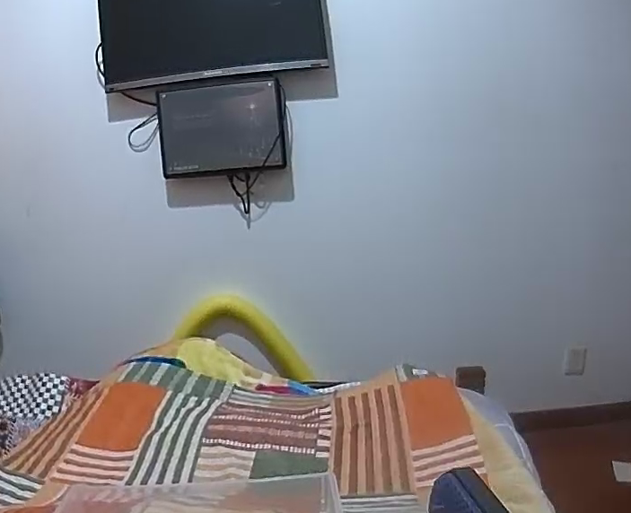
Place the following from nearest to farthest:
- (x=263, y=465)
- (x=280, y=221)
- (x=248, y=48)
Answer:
(x=263, y=465), (x=248, y=48), (x=280, y=221)

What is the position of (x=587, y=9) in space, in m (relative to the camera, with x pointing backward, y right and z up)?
(-1.725, 1.039, 0.913)

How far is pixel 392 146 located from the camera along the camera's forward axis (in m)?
1.787

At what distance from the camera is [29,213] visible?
179.2cm

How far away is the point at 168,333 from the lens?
6.104 feet

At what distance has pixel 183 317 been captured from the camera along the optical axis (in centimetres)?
185.4

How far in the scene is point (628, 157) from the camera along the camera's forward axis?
1796 millimetres

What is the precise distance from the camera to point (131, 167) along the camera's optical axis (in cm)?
178.3

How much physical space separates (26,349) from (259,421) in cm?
139.7

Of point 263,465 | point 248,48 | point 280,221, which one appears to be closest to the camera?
point 263,465

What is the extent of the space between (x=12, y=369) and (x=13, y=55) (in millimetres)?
1211

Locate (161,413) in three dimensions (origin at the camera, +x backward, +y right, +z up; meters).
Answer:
(-0.901, -0.262, -0.271)

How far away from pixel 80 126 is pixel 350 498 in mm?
1569

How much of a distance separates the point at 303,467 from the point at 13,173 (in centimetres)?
158.9

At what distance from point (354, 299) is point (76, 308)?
97.9cm

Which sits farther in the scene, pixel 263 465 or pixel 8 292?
pixel 8 292

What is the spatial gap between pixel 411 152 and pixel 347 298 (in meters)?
0.526

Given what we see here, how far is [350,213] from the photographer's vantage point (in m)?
1.816

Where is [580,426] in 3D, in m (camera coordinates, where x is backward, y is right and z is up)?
(-1.916, 1.060, -0.609)

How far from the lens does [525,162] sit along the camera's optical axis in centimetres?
179.8

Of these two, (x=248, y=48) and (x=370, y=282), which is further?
(x=370, y=282)

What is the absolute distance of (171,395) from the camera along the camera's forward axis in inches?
37.88

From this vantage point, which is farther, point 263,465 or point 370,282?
point 370,282
